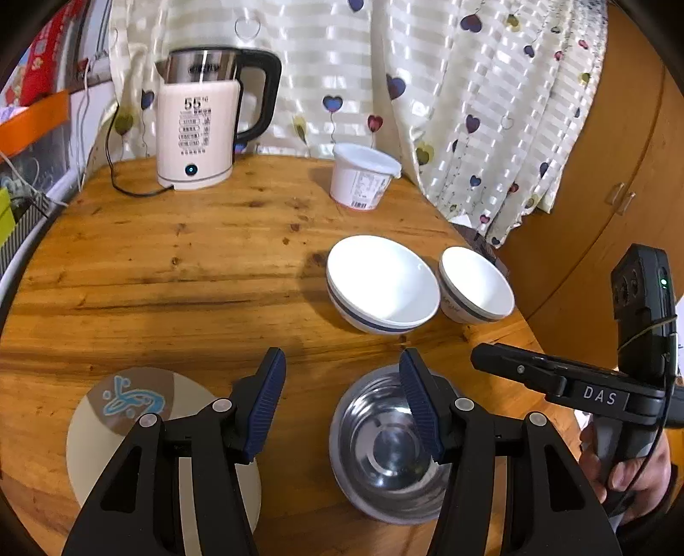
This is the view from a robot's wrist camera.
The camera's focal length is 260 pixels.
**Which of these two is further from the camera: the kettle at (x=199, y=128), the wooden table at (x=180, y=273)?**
the kettle

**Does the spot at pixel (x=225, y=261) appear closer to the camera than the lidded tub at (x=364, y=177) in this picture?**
yes

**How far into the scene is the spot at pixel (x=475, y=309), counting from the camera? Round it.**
10 inches

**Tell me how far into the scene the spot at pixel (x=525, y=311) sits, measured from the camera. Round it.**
35 inches

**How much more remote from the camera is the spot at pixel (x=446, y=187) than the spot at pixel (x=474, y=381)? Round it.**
22 inches

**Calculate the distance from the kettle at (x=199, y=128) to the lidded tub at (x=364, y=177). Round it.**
11 inches

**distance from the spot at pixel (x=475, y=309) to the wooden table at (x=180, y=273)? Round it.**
13 inches

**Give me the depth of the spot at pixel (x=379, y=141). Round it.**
24 inches

